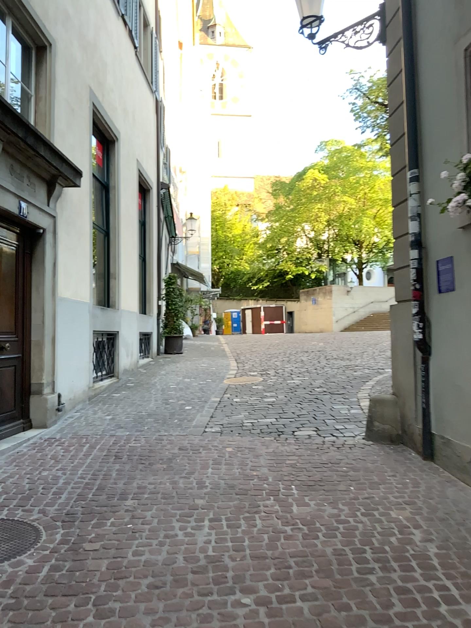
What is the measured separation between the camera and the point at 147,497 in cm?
384

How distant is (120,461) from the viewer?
15.4ft

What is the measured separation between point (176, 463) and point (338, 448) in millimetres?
1556

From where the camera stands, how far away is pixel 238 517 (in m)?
3.45

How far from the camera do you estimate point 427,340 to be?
15.3 ft

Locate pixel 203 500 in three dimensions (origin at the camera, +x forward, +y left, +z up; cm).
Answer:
(376, 22, -139)

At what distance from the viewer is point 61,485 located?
411cm

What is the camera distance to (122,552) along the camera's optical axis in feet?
9.94

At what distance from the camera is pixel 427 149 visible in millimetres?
4480

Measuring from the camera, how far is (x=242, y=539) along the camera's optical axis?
3135mm

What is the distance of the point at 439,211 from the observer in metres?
4.40

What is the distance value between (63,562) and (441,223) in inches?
147

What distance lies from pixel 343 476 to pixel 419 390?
3.75 feet

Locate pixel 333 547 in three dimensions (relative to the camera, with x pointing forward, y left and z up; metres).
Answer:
(3.01, -0.57, -1.38)

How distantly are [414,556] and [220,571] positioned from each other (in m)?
1.07

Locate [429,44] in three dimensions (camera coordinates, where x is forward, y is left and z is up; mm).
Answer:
(4293, -1604, 2165)
